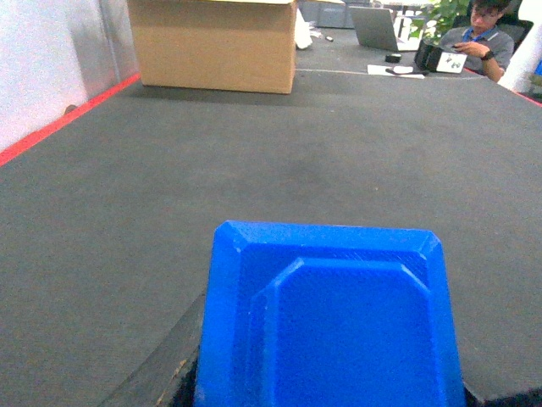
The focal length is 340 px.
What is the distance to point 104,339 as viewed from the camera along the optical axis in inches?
12.78

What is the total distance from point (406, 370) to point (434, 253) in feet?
0.07

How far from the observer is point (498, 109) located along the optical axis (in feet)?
3.34

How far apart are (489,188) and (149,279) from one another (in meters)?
0.58

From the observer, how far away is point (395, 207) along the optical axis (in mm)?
540

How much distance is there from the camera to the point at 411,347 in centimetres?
6.2

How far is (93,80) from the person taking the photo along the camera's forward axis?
0.97m

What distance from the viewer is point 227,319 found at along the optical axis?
6.4 cm

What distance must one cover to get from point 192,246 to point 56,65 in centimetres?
68.1

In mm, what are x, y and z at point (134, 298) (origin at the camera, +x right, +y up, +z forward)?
(-156, -92, 368)

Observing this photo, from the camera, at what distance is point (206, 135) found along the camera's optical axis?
757 millimetres

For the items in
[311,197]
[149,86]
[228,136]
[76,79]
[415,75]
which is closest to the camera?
[311,197]

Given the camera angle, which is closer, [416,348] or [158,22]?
[416,348]

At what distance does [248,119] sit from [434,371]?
0.83m

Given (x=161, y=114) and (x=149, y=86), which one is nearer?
(x=161, y=114)

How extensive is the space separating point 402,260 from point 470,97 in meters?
1.26

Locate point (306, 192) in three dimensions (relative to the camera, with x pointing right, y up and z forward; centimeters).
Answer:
(4.4, 3.2, 56.6)

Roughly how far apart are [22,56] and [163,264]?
619mm

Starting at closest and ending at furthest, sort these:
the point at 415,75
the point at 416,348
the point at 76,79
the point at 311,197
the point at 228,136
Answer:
the point at 416,348, the point at 311,197, the point at 228,136, the point at 76,79, the point at 415,75

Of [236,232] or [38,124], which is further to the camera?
[38,124]

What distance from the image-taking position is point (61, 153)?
0.65m

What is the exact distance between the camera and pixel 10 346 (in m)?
0.32

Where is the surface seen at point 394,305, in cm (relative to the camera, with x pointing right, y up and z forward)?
(2.1, -1.7, 6.4)
